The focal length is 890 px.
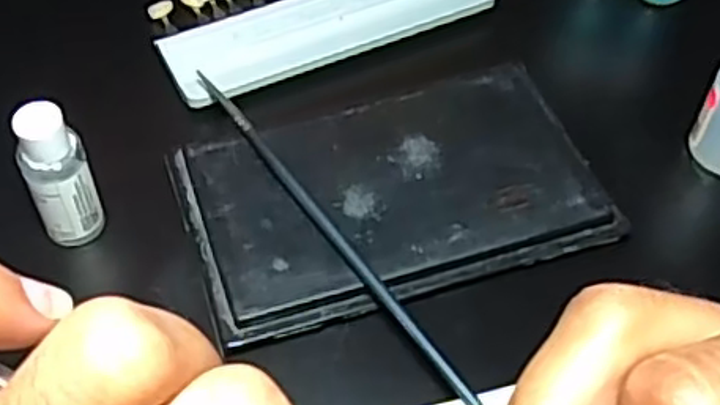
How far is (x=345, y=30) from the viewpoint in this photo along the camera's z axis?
0.40 meters

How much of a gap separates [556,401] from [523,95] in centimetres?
22.9

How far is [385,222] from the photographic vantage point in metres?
0.33

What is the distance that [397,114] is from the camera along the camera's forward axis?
360 mm

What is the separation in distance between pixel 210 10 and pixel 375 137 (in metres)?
0.12

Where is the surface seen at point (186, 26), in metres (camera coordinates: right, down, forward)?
(-0.081, -0.082, 0.410)

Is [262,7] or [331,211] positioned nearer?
[331,211]

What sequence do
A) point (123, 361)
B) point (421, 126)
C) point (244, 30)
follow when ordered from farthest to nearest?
point (244, 30) → point (421, 126) → point (123, 361)

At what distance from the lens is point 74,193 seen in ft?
1.02

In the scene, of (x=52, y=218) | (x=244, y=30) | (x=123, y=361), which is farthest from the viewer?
(x=244, y=30)

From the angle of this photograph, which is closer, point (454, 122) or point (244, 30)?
point (454, 122)

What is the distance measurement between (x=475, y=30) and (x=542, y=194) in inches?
4.31

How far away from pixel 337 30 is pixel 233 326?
6.03 inches

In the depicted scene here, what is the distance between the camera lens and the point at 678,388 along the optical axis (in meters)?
0.15

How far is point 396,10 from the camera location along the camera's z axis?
40.7 centimetres

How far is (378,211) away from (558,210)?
2.58 inches

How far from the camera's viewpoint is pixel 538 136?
355mm

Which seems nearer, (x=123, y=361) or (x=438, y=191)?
(x=123, y=361)

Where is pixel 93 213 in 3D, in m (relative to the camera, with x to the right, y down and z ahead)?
(-0.100, 0.004, 0.329)

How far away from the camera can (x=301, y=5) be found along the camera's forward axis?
0.41 meters

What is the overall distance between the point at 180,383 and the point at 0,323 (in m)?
0.03

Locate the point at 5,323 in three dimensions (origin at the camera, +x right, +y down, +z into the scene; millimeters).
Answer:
(-54, 18, 133)

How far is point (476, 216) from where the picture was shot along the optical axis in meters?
0.33
